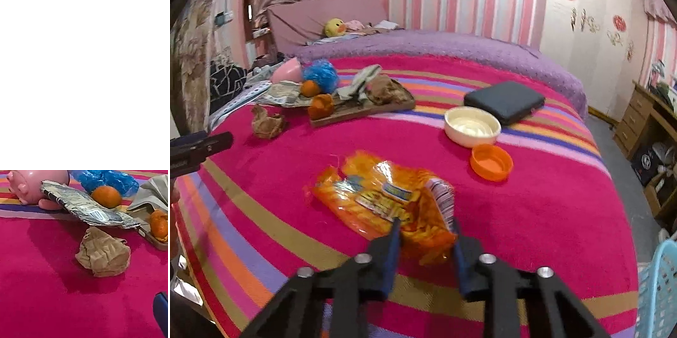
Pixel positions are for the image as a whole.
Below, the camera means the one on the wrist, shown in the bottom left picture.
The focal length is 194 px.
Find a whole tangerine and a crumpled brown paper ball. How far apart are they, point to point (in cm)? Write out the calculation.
Whole tangerine: pixel (106, 196), depth ≈ 23.5 cm
Crumpled brown paper ball: pixel (103, 255), depth ≈ 16.5 cm
Gap in the image plane ≈ 7.0 cm
Depth gap = 23.5 - 16.5 = 7.0 cm
Straight-line distance = √(gap in the image plane² + depth gap²) = √(7.0² + 7.0²) = 9.9 cm
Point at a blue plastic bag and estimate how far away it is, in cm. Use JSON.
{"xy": [104, 175], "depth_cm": 25.5}
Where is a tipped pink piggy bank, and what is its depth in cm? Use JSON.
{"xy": [39, 178], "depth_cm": 24.7}
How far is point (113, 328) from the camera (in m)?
0.140
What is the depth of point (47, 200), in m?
0.260
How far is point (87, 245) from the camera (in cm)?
16.7
